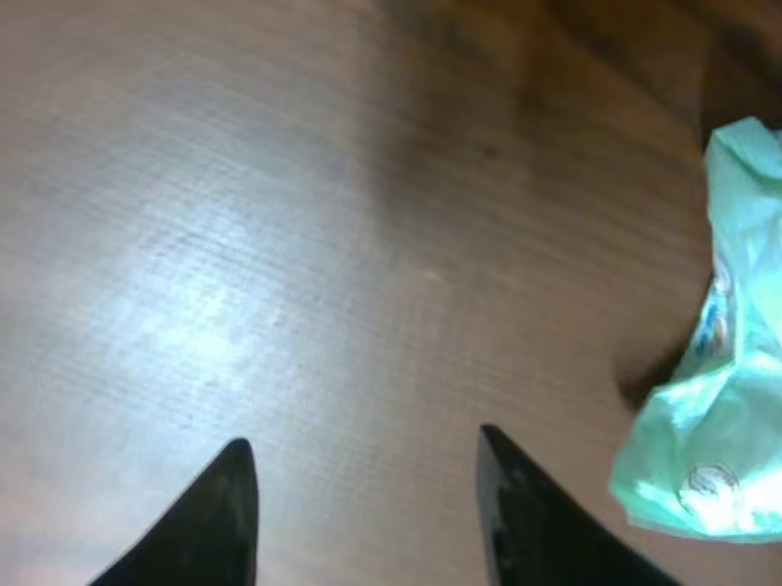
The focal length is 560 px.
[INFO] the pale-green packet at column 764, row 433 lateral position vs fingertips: 9.9cm to the right
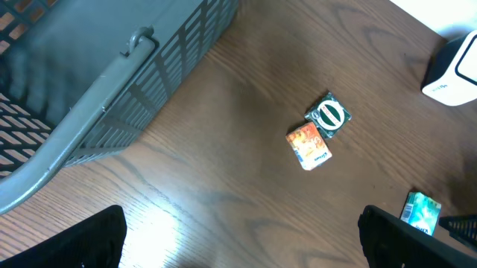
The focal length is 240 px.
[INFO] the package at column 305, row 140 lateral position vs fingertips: 11.6cm to the right
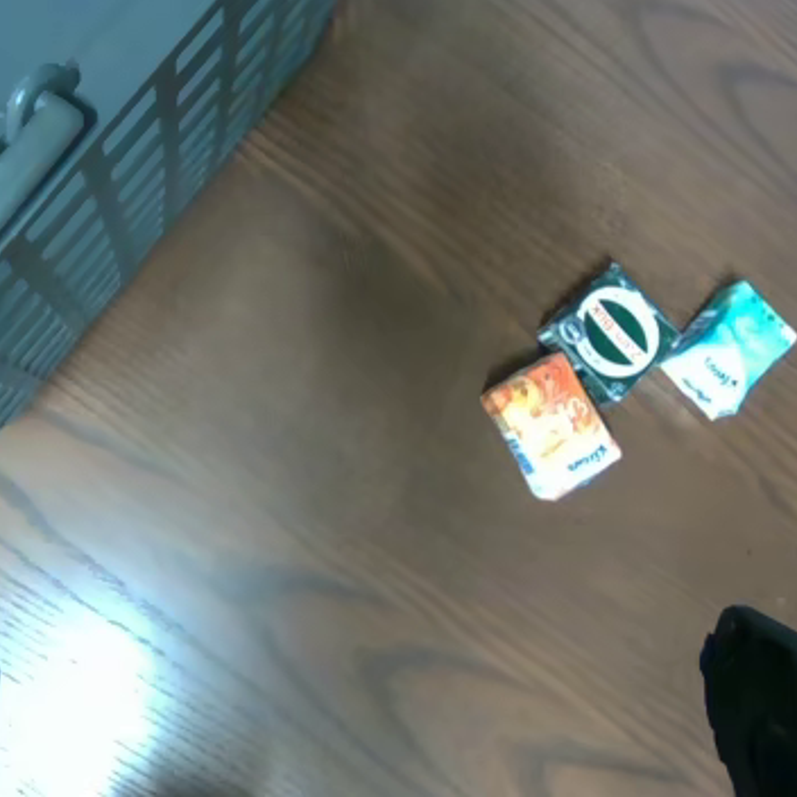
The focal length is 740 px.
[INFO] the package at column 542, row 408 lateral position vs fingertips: 11.6cm to the right
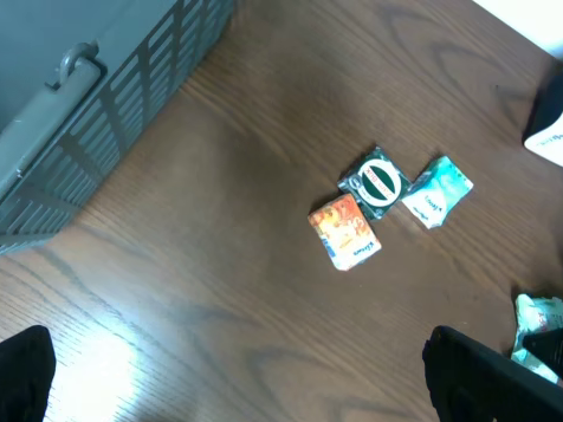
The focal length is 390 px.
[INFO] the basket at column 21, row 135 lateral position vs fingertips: 9.8cm to the left
